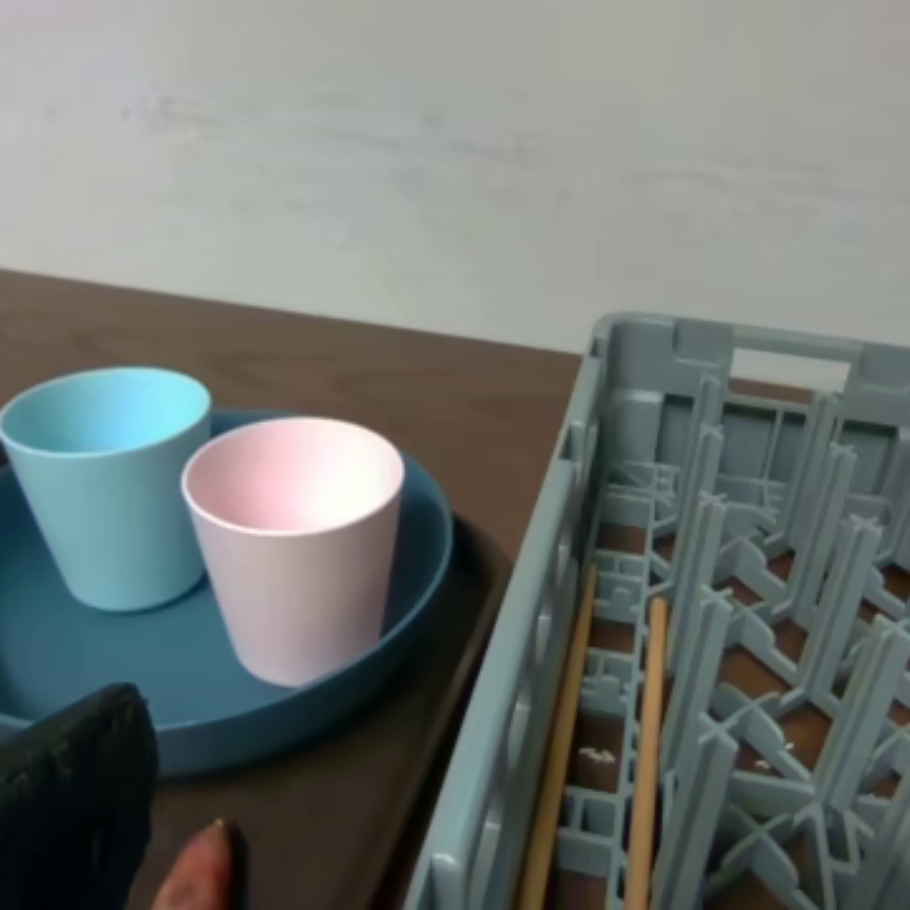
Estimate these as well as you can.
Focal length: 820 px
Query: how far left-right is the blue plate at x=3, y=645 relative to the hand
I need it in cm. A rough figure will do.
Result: left 20
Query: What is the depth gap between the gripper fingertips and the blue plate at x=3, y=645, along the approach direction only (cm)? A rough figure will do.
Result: 18
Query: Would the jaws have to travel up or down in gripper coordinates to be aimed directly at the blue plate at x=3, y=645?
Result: down
